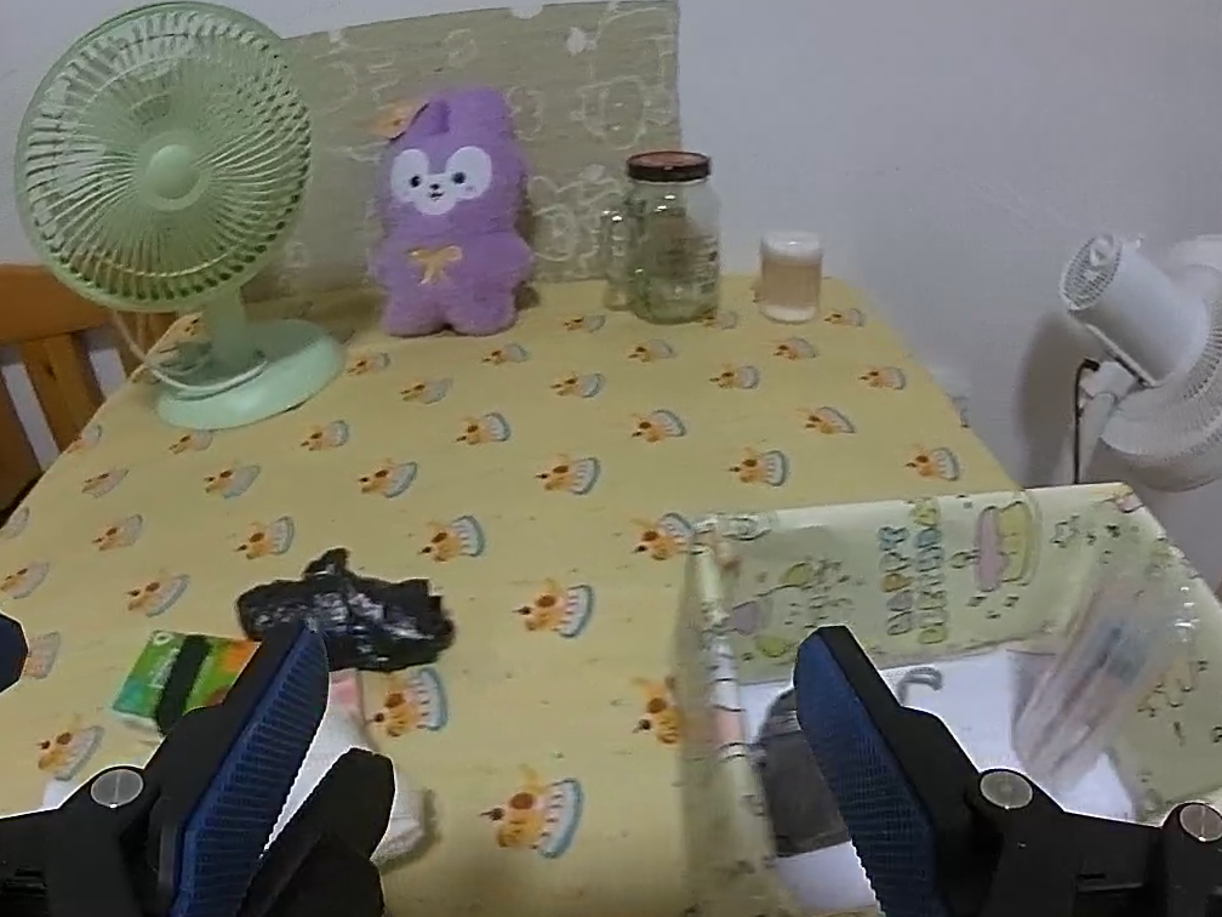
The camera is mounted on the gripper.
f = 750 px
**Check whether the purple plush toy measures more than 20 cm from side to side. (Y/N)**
N

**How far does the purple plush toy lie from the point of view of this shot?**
60.6 cm

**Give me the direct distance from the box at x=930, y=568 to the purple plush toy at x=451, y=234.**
47.2 cm

